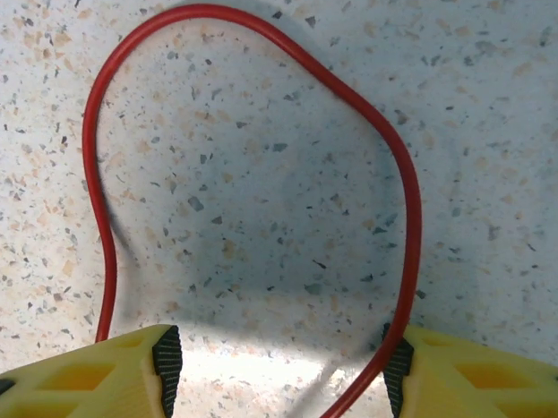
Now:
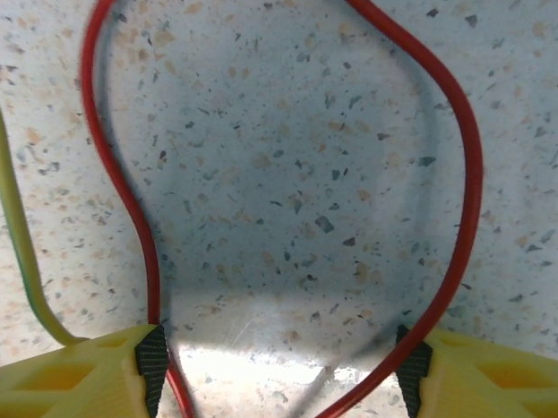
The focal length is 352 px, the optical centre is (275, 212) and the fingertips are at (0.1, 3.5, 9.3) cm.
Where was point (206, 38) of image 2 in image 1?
[95, 39]
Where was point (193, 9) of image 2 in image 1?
[85, 15]
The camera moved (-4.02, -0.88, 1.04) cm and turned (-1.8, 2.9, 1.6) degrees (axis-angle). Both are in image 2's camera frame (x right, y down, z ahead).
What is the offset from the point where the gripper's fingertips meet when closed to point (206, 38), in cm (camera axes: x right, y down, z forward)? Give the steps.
Same point in image 1: (95, 39)
Lens distortion: small
Corrected for the turn = (95, 39) rotated by (1.8, -2.9, -1.6) degrees = (64, 25)
Shift in x = 64 - 206 = -142 px
Pixels from centre = 64 - 275 = -211 px
Depth = (focal length * move right - pixels from centre * move ahead) / shift = (352 * (-4.02) - (-211) * 1.04) / (-142) = (-1415.04 - (-219.44)) / (-142) = -1195.6 / (-142) = 8.4 cm
Right of the camera = (x - centre x) * depth / focal length = (206 - 275) * 8.4 / 352 = -1.6 cm
Down from the camera = (y - centre y) * depth / focal length = (38 - 212) * 8.4 / 352 = -4.2 cm
Offset = (right, down, depth) - fingertips = (-1.6, -4.2, 8.4) - (0.1, 3.5, 9.3) = (-1.7, -7.7, -0.9) cm
Between the fingers? no
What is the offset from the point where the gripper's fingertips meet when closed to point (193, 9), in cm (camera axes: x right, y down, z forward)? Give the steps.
Same point in image 1: (85, 15)
Lens distortion: small
Corrected for the turn = (85, 15) rotated by (1.8, -2.9, -1.6) degrees = (52, 0)
Shift in x = 52 - 193 = -141 px
Pixels from centre = 52 - 275 = -223 px
Depth = (focal length * move right - pixels from centre * move ahead) / shift = (352 * (-4.02) - (-223) * 1.04) / (-141) = (-1415.04 - (-231.92)) / (-141) = -1183.12 / (-141) = 8.4 cm
Right of the camera = (x - centre x) * depth / focal length = (193 - 275) * 8.4 / 352 = -2.0 cm
Down from the camera = (y - centre y) * depth / focal length = (9 - 212) * 8.4 / 352 = -4.8 cm
Offset = (right, down, depth) - fingertips = (-2.0, -4.8, 8.4) - (0.1, 3.5, 9.3) = (-2.1, -8.3, -0.9) cm
Between the fingers? no
